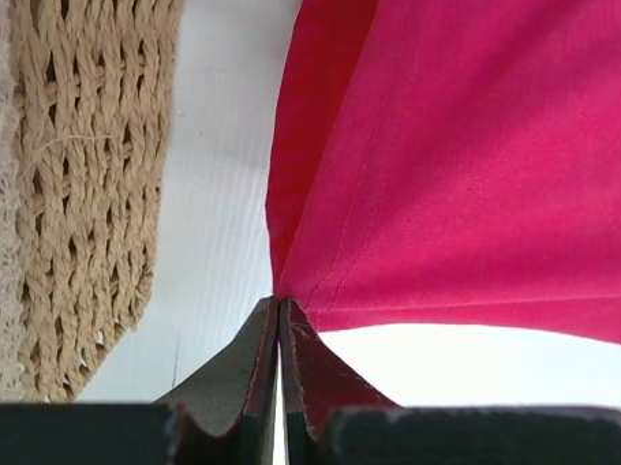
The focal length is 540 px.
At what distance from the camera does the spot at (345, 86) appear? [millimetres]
231 mm
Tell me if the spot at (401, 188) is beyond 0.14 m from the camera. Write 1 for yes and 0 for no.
1
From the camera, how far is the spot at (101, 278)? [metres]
0.230 m
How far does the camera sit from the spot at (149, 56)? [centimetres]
21.8 cm
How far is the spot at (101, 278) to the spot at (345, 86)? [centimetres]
13.5 cm
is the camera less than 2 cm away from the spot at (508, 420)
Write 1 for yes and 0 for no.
0
